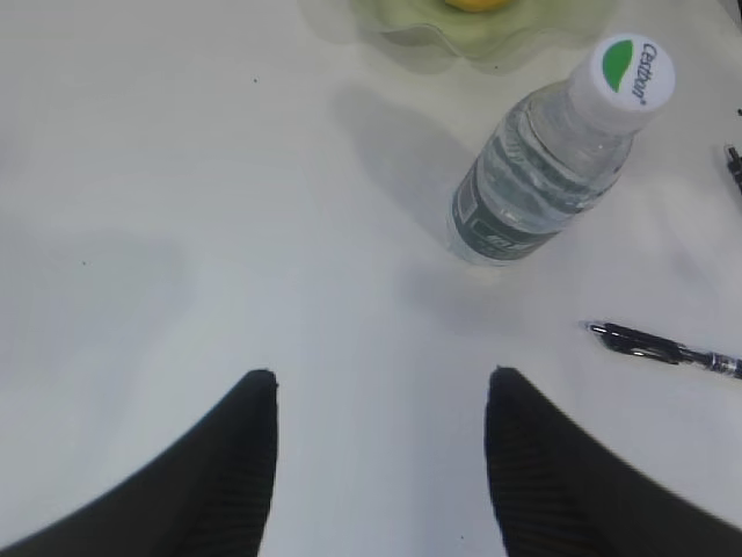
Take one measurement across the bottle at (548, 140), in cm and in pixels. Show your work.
True span ≈ 5.5 cm
Edge pixels: (514, 106), (603, 195)
Apparent span = √((603 - 514)² + (195 - 106)²) = 126 px
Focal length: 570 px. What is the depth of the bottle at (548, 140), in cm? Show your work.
Depth = focal length · true span / apparent span = 570 · 5.5 / 126 = 24.9 cm
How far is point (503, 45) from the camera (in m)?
0.392
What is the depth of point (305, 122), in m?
0.369
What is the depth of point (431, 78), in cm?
38.7
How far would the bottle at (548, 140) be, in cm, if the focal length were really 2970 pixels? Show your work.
Depth = focal length · true span / apparent span = 2970 · 5.5 / 126 = 129.6 cm
